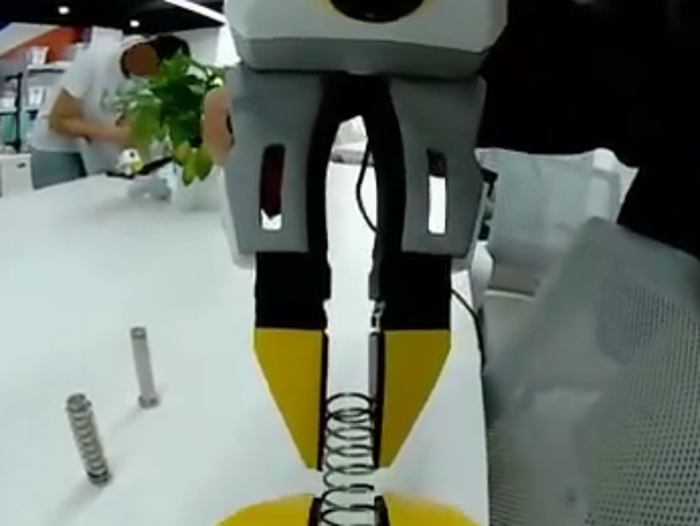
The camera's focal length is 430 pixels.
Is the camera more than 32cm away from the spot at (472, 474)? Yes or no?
no

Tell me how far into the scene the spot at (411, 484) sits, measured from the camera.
about 22.7cm

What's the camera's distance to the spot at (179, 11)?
about 488.1cm

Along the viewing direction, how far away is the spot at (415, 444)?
about 26.3cm

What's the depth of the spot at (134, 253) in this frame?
about 56.5cm

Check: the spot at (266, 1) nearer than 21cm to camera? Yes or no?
yes

